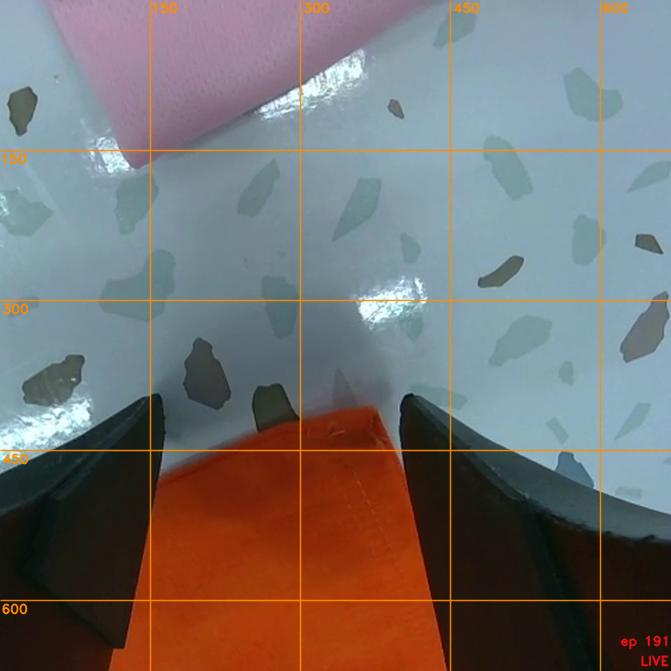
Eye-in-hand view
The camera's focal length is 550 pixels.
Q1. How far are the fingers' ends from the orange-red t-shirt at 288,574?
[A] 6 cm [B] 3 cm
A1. A

